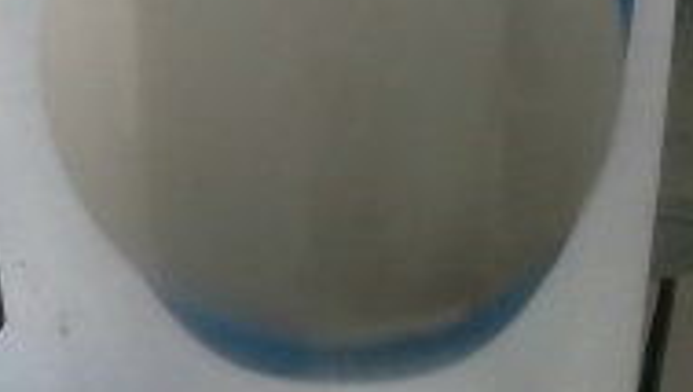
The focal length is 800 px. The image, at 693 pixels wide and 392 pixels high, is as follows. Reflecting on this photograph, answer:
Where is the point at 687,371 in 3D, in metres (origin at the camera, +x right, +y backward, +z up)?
(0.455, -1.104, -0.234)

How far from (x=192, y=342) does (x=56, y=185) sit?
8.0 centimetres

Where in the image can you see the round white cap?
(331, 56)

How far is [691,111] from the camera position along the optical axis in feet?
1.31

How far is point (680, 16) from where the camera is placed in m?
0.41

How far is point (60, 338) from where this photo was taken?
310mm

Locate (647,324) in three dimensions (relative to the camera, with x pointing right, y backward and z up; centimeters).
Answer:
(11.3, -31.0, -4.8)

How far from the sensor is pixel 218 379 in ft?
1.04

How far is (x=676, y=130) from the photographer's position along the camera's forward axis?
1.313ft

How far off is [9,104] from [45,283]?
71 mm

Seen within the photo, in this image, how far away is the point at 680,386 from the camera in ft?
3.66

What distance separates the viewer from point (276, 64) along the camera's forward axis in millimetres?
65

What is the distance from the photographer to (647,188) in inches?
11.31
